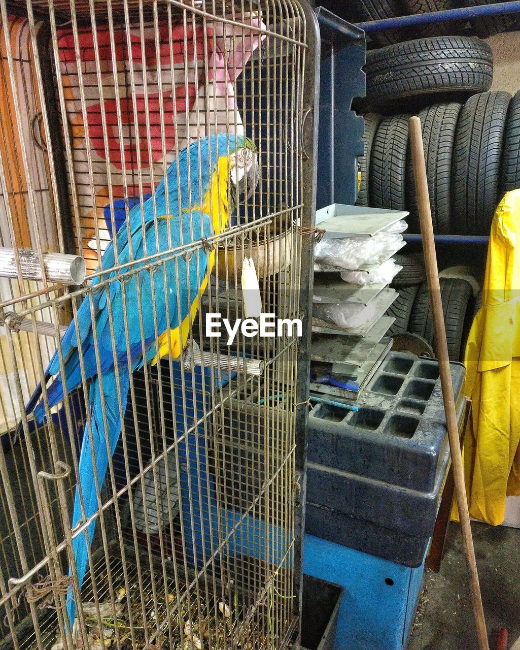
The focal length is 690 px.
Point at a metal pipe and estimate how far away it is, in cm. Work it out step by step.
Pixel: (451, 238)
Edge pixels: (403, 238), (489, 239)
Size in pixels = √((489 - 403)² + (239 - 238)²) = 86 px
True size ≈ 29.1 cm
Distance = focal length · true size / size in pixels = 690 · 29.1 / 86 = 233.5 cm
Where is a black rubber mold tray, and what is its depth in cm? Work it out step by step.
Pixel: (389, 425)
Edge pixels: (320, 464), (464, 377)
Size in pixels = √((464 - 320)² + (464 - 377)²) = 168 px
True size ≈ 42.1 cm
Distance = focal length · true size / size in pixels = 690 · 42.1 / 168 = 172.9 cm
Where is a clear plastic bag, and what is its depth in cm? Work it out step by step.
Pixel: (357, 250)
Edge pixels: (315, 256), (402, 241)
Size in pixels = √((402 - 315)² + (256 - 241)²) = 88 px
True size ≈ 23.1 cm
Distance = focal length · true size / size in pixels = 690 · 23.1 / 88 = 181.1 cm
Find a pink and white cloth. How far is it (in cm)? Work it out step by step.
Pixel: (130, 96)
Edge pixels: (71, 190), (246, 14)
Size in pixels = √((246 - 71)² + (190 - 14)²) = 248 px
True size ≈ 51.2 cm
Distance = focal length · true size / size in pixels = 690 · 51.2 / 248 = 142.5 cm
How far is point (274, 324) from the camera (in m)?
1.380
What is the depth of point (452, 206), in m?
2.302
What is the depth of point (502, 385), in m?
2.174
